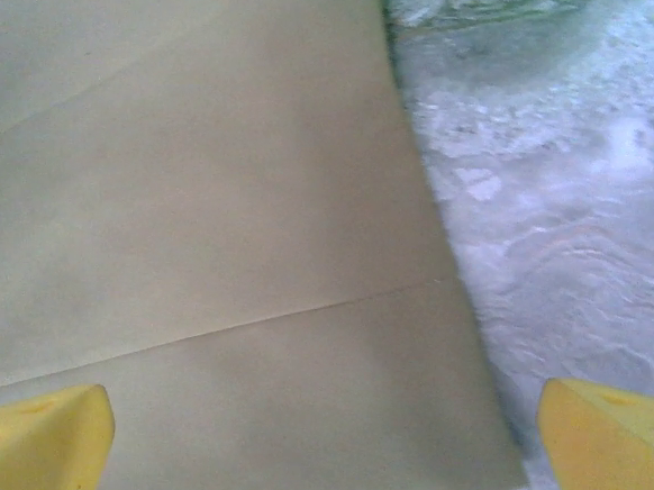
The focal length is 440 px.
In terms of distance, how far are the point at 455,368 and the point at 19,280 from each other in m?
0.257

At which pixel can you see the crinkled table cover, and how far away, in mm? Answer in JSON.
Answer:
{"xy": [565, 248], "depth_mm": 145}

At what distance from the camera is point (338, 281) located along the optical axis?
0.177m

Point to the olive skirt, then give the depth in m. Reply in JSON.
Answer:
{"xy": [207, 248], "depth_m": 0.207}

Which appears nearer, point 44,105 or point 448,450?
point 448,450

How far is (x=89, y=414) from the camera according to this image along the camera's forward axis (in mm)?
87

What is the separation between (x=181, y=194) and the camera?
218 millimetres

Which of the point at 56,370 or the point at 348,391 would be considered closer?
the point at 348,391

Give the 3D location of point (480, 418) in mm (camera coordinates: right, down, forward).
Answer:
(52, 59, 149)

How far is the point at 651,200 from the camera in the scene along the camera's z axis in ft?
0.450

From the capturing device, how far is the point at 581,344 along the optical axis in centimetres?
14.0

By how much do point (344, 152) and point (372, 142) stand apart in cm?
1.3

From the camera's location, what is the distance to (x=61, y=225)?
0.253 meters

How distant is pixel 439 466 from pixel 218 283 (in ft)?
0.384

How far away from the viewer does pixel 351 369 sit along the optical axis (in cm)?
17.0

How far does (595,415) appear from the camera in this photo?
0.078 m

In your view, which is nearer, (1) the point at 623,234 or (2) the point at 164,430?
(1) the point at 623,234

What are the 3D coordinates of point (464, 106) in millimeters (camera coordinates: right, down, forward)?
(52, -52, 165)

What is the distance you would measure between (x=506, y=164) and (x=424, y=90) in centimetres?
4.4
